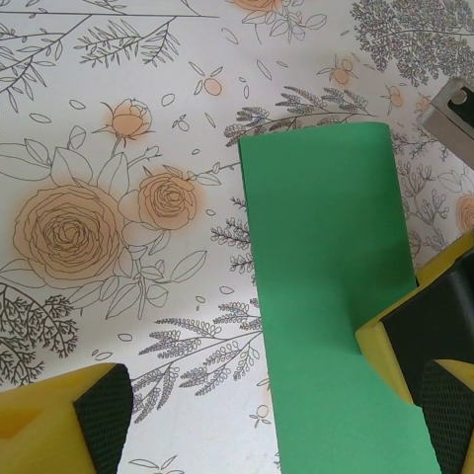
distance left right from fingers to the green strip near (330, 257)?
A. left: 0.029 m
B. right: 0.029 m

B

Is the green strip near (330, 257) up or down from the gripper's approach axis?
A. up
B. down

B

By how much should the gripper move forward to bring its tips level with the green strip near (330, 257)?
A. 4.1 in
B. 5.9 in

A

